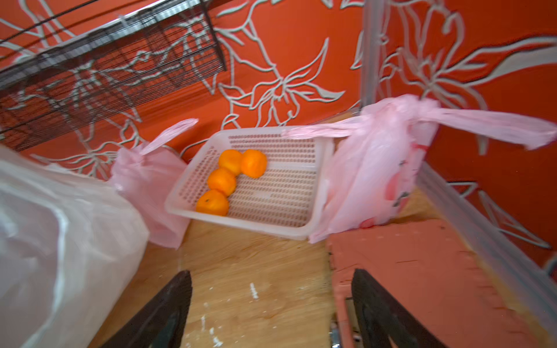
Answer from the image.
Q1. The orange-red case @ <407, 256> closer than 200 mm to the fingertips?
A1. no

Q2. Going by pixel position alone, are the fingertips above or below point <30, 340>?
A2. above

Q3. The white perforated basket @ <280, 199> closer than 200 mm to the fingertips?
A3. no

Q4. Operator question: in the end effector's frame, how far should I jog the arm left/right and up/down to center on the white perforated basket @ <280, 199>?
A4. right by 16 mm, down by 190 mm

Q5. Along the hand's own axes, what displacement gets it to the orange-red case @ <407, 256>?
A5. right by 196 mm, down by 145 mm, forward by 142 mm

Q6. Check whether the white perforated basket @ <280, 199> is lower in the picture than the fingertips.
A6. no

